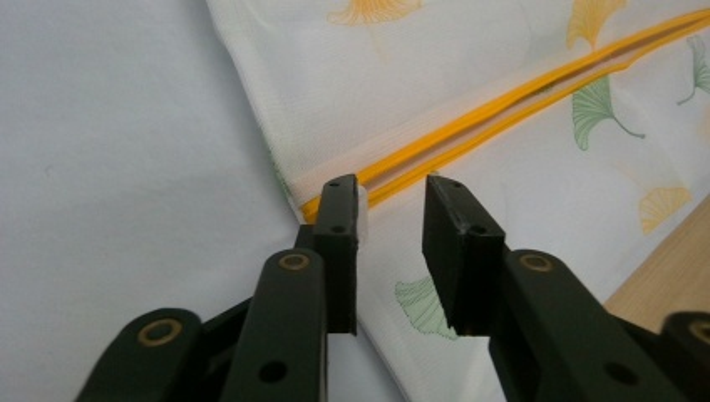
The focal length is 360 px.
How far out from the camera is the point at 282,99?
0.455 feet

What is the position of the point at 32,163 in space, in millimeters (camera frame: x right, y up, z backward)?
(-99, 12, -110)

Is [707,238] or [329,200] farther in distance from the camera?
[707,238]

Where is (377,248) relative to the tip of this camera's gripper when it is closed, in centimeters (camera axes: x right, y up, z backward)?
(-0.1, -1.7, -3.2)

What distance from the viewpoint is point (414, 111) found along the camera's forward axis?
0.17 metres

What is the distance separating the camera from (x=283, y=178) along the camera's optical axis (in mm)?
126

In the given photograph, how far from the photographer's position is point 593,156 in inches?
8.16

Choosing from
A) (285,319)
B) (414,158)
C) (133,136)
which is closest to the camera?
(285,319)

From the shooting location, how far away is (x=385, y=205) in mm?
150

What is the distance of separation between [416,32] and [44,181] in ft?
0.51

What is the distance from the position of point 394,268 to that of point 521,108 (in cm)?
11.5

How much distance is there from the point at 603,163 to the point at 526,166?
0.197 ft

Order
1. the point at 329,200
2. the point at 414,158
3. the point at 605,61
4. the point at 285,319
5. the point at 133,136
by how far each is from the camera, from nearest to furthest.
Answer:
the point at 285,319 < the point at 329,200 < the point at 133,136 < the point at 414,158 < the point at 605,61

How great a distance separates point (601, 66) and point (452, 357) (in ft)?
0.65

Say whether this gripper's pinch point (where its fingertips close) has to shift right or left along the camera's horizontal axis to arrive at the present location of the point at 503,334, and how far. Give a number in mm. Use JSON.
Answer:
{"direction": "right", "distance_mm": 21}

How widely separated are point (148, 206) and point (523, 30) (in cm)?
20.0

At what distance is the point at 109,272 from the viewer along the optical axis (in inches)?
4.49

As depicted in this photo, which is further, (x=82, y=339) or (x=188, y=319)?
(x=82, y=339)

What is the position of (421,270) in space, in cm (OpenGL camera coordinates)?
(2.8, -2.9, -15.2)

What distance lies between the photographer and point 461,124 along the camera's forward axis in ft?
0.57

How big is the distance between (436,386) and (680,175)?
0.22 m

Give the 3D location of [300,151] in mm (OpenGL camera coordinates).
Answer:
(-20, 18, -130)

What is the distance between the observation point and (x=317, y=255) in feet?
0.25

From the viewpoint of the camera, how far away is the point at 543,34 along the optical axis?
0.663 feet

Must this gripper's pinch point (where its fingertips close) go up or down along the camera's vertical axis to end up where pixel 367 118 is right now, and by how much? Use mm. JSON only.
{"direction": "up", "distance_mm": 37}

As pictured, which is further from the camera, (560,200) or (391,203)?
(560,200)

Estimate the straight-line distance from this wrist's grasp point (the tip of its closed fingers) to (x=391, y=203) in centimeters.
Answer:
4.0
